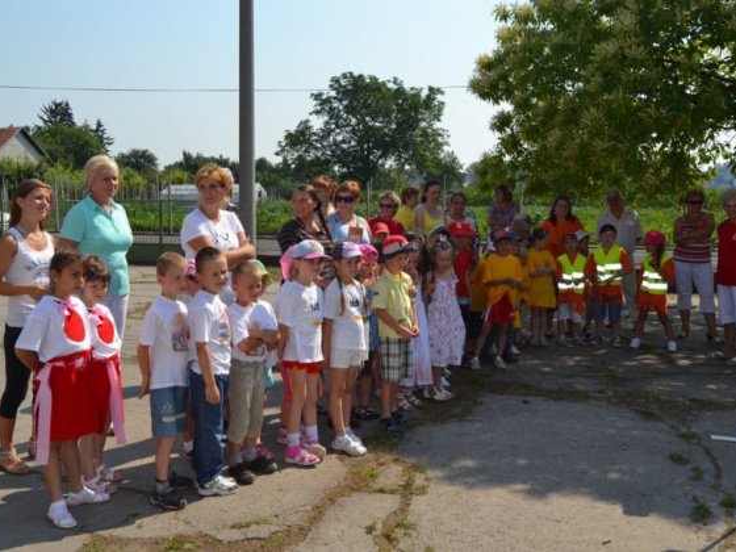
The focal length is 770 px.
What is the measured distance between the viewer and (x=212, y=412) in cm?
454

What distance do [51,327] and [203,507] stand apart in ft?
4.39

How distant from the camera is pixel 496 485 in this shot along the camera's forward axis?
16.2 ft

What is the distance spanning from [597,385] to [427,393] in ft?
5.98

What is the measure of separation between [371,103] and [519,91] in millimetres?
63573

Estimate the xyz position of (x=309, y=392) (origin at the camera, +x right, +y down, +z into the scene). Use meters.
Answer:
(-0.40, 0.80, 5.32)

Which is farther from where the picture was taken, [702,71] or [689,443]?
[702,71]

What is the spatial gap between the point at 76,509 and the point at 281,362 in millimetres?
1593

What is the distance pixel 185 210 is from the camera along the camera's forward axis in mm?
19663

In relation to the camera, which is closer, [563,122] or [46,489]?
[46,489]

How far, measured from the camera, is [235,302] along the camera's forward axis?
4871 millimetres

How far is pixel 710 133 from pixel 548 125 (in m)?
1.88

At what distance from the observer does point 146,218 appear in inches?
755

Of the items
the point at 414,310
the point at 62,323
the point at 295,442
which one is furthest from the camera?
the point at 414,310

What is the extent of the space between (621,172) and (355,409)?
5.72 m

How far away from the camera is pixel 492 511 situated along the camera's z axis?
453 cm

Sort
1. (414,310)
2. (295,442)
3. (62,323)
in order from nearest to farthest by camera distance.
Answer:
(62,323), (295,442), (414,310)

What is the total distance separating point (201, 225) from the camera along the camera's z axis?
5327mm

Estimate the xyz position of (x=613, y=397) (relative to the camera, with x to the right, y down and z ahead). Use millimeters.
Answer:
(2254, 1120, 7239)

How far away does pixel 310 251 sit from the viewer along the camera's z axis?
17.0 feet

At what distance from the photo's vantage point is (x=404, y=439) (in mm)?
5857

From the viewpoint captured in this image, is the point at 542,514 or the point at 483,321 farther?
the point at 483,321

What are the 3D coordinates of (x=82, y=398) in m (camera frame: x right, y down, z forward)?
(-1.60, 0.69, 4.28)
